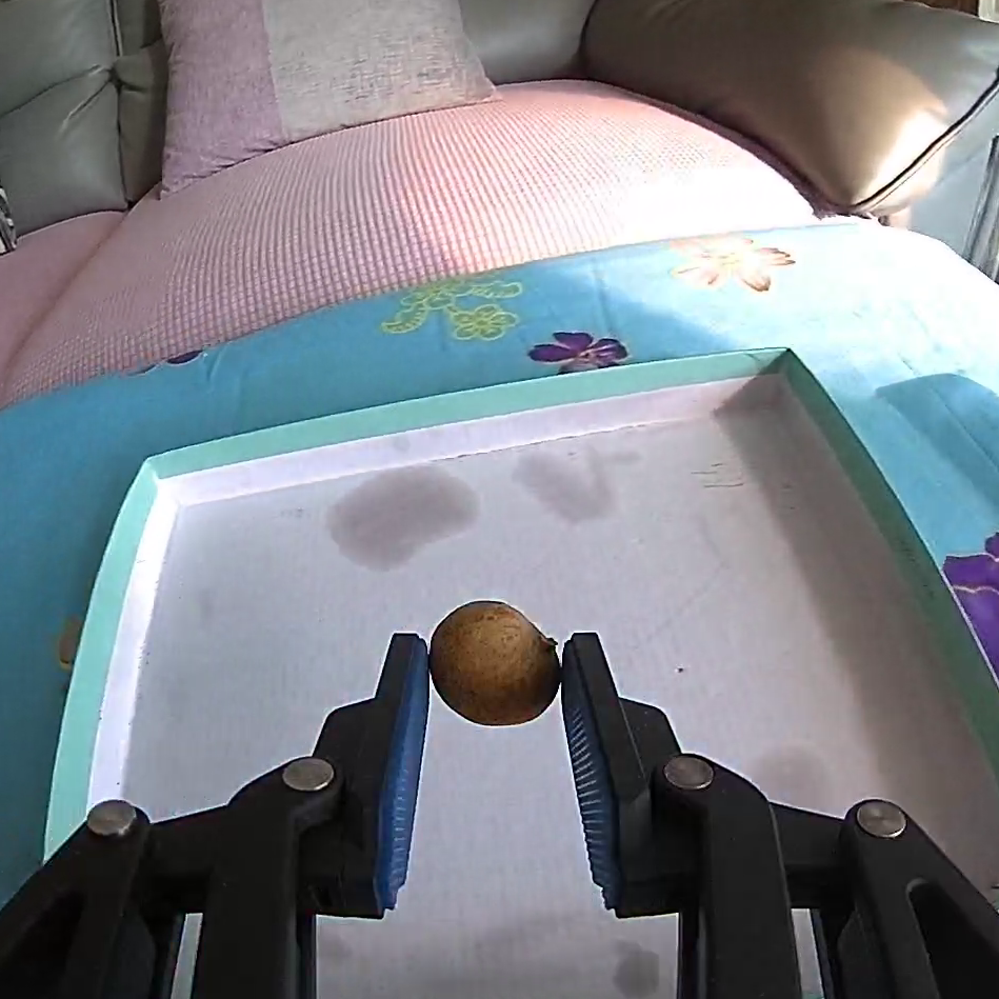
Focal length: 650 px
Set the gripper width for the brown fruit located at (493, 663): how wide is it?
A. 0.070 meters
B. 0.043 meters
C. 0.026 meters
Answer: C
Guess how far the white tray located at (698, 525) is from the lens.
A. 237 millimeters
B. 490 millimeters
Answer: A
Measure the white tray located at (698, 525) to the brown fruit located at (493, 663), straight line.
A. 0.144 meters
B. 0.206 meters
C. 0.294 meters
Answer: A
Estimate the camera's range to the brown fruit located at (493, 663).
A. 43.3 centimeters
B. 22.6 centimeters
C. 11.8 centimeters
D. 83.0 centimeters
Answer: C
